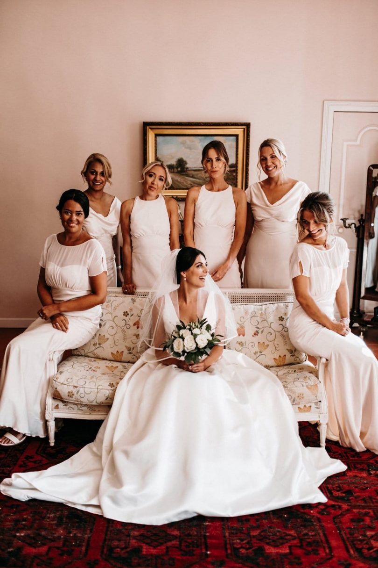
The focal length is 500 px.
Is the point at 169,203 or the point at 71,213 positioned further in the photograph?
the point at 169,203

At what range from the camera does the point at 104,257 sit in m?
3.83

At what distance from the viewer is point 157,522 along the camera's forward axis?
8.45ft

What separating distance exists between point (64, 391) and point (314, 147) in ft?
15.1

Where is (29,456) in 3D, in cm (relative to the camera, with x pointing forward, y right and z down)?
(334, -106, 114)

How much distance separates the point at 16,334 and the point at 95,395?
3.31 meters

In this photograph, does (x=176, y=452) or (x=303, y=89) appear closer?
(x=176, y=452)

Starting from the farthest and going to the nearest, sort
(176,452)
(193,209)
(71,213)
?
(193,209), (71,213), (176,452)

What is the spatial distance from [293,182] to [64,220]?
1981 mm

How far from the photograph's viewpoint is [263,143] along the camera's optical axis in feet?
13.8

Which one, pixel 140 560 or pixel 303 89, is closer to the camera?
pixel 140 560

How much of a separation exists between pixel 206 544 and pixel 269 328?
1.73 metres

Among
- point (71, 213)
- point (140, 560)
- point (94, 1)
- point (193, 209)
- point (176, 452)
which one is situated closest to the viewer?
point (140, 560)

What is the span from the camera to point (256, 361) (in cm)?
376

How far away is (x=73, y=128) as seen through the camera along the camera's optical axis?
6.30m

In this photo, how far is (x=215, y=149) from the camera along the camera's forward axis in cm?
417

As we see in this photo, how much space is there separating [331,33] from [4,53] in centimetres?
401

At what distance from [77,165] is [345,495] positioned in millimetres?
4993

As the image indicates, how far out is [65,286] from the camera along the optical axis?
12.6 ft

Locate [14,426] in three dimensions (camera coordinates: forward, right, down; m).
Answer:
(3.47, -1.20, 0.98)

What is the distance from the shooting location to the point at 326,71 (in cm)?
627

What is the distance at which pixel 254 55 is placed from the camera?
6188 mm

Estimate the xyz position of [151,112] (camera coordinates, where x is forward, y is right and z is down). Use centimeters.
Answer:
(628, -46, -213)
